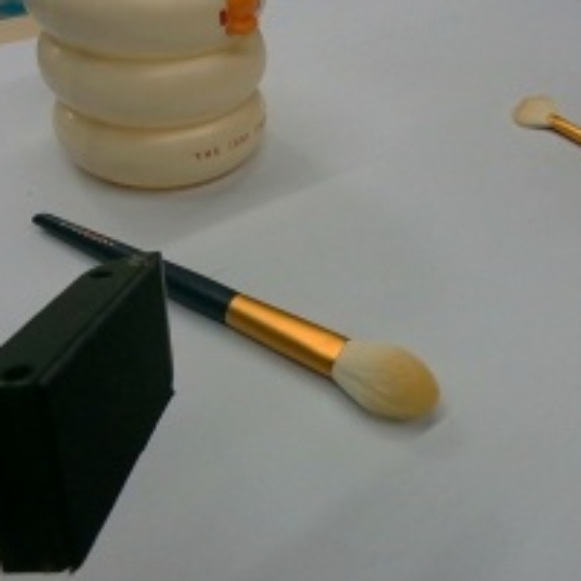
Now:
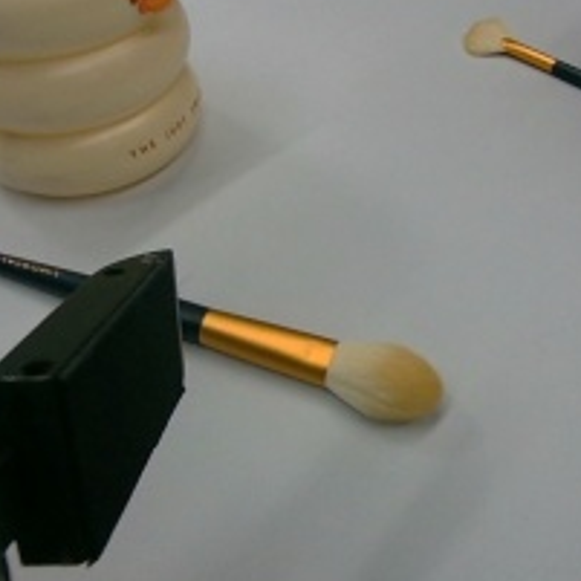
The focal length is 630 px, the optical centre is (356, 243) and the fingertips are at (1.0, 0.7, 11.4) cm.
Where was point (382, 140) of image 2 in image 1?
[423, 183]
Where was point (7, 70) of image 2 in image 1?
[107, 65]
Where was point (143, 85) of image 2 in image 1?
[217, 97]
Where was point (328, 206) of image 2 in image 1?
[363, 229]
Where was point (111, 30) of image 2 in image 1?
[199, 44]
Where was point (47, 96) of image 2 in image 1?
[135, 93]
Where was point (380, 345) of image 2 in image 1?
[386, 346]
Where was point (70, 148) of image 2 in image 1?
[145, 143]
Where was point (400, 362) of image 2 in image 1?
[402, 362]
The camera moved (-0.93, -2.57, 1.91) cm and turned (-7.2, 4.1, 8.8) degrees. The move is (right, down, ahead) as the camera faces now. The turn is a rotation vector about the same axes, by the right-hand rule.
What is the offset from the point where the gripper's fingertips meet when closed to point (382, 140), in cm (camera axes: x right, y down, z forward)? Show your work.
Match in image 1: (423, 183)
Lens distortion: small
Without the rotation = (423, 183) rotated by (7.2, -4.1, -8.8) degrees = (362, 96)
Parallax in y = 96 − 140 = -44 px
Pixels from centre = 96 − 243 = -147 px
Depth = (focal length × move down − pixels from centre × move ahead) / parallax = (630 × (-2.57) − (-147) × 1.91) / (-44) = (-1619.1 − (-280.77)) / (-44) = -1338.33 / (-44) = 30.4 cm
Right of the camera = (x − centre x) × depth / focal length = (382 − 356) × 30.4 / 630 = 1.3 cm
Down from the camera = (y − centre y) × depth / focal length = (140 − 243) × 30.4 / 630 = -5.0 cm
Offset = (right, down, depth) − fingertips = (1.3, -5.0, 30.4) − (1.0, 0.7, 11.4) = (0.3, -5.7, 19.0) cm
Would closing now pinch that exact spot? no
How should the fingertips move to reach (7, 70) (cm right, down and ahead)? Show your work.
Match in image 1: (107, 65)
Lens distortion: small
Without the rotation = (107, 65) rotated by (7.2, -4.1, -8.8) degrees = (9, 16)
Parallax in y = 16 − 70 = -54 px
Pixels from centre = 16 − 243 = -227 px
Depth = (focal length × move down − pixels from centre × move ahead) / parallax = (630 × (-2.57) − (-227) × 1.91) / (-54) = (-1619.1 − (-433.57)) / (-54) = -1185.53 / (-54) = 22.0 cm
Right of the camera = (x − centre x) × depth / focal length = (7 − 356) × 22.0 / 630 = -12.2 cm
Down from the camera = (y − centre y) × depth / focal length = (70 − 243) × 22.0 / 630 = -6.0 cm
Offset = (right, down, depth) − fingertips = (-12.2, -6.0, 22.0) − (1.0, 0.7, 11.4) = (-13.2, -6.7, 10.6) cm
Would closing now pinch that exact spot? no
